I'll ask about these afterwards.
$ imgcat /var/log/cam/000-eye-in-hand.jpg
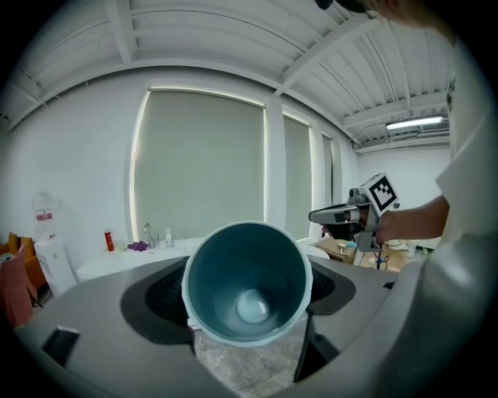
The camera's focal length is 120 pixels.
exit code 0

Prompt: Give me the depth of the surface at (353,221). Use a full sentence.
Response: The range from the camera to the surface at (353,221) is 222 mm.

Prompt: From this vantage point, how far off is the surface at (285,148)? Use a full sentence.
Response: By my estimate, the surface at (285,148) is 1687 mm from the camera.

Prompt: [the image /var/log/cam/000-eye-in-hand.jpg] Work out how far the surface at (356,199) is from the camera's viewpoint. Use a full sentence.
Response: From where the picture was taken, the surface at (356,199) is about 241 mm away.

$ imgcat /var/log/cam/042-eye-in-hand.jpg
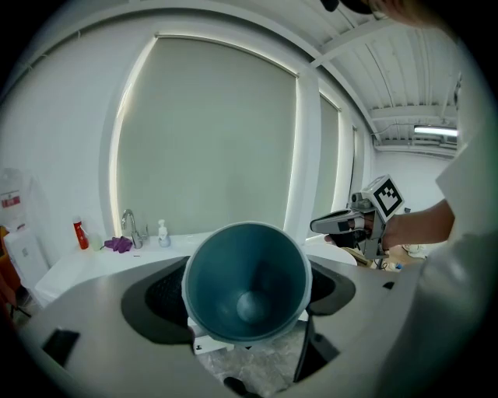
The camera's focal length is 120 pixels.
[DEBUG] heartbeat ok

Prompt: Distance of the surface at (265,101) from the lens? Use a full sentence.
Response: The camera sees the surface at (265,101) at a depth of 915 mm.

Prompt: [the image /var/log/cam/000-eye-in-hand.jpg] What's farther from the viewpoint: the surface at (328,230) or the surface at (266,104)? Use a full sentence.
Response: Between the surface at (328,230) and the surface at (266,104), the one lying at greater depth is the surface at (266,104).

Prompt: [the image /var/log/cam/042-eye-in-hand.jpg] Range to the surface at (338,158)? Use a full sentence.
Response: Relative to the camera, the surface at (338,158) sits at a depth of 1563 mm.

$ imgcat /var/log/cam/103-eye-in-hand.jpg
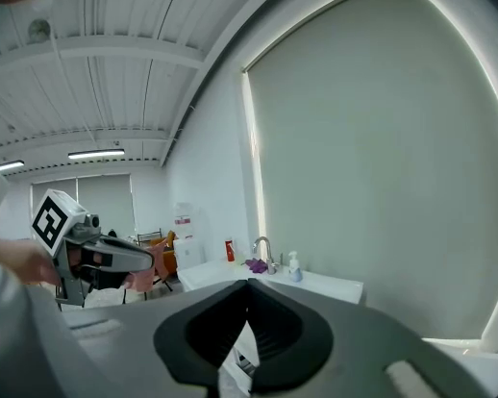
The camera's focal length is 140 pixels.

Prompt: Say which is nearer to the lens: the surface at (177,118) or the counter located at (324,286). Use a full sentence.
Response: The surface at (177,118) and the counter located at (324,286) differ in depth, and the closer of them is the counter located at (324,286).

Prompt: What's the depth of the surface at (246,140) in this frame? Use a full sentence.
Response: The distance from the camera to the surface at (246,140) is 1172 mm.

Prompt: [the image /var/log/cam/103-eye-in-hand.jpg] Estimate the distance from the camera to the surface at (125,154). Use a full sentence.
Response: In camera coordinates, the surface at (125,154) has a depth of 3395 mm.

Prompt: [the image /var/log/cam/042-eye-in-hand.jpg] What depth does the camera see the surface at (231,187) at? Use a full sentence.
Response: The camera is separated from the surface at (231,187) by 949 mm.

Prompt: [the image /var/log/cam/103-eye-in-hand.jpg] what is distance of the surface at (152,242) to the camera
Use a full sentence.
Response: The depth of the surface at (152,242) is 3333 mm.

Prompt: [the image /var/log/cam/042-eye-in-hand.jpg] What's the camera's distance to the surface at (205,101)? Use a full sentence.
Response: The camera is separated from the surface at (205,101) by 722 mm.

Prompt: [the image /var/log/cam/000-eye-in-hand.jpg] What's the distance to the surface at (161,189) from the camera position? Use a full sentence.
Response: The distance from the camera to the surface at (161,189) comes out to 1058 mm.

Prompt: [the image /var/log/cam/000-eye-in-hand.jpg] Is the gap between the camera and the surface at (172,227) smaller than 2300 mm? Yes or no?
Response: Yes.

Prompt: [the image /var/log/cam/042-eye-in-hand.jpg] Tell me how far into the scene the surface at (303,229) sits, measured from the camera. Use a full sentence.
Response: Seen from the camera, the surface at (303,229) lies at a depth of 1214 mm.

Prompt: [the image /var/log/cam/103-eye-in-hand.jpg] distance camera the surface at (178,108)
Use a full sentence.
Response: By my estimate, the surface at (178,108) is 2152 mm from the camera.

